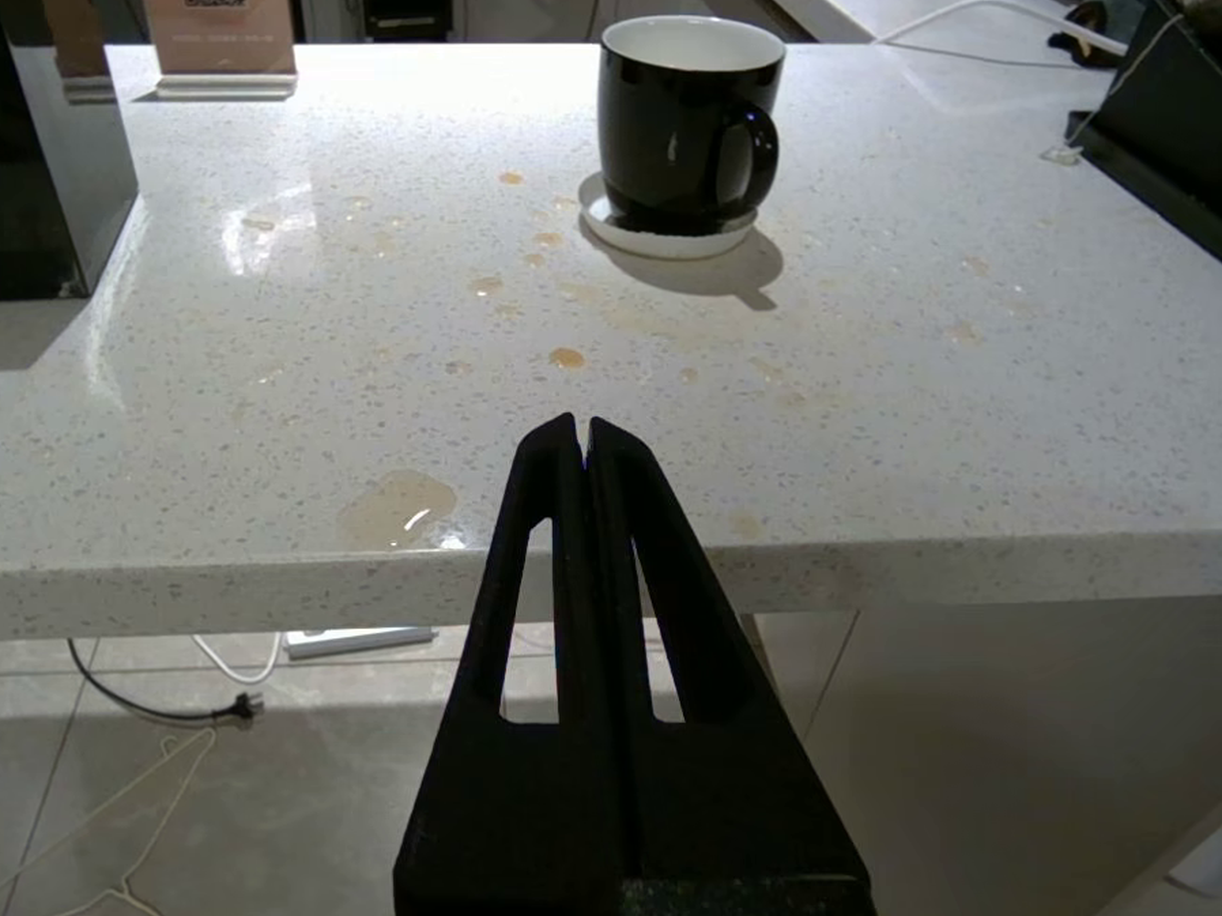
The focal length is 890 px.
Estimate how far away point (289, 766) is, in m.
1.19
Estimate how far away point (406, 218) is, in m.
0.51
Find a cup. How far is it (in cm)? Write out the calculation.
Location: (689, 66)
Edge pixels: (599, 120), (776, 131)
Span in pixels = √((776 - 599)² + (131 - 120)²) = 177 px
Physical span ≈ 9.0 cm
Distance = focal length × physical span / span in pixels = 890 × 9.0 / 177 = 45.3 cm
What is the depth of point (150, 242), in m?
0.48
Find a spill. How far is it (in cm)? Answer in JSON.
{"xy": [404, 505], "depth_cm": 33.5}
